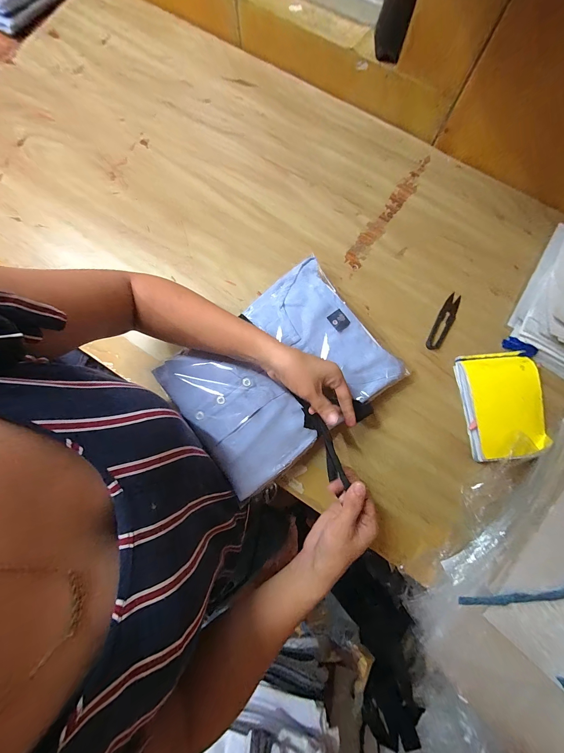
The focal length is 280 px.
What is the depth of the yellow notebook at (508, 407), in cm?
39.0
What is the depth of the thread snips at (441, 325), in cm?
42.3
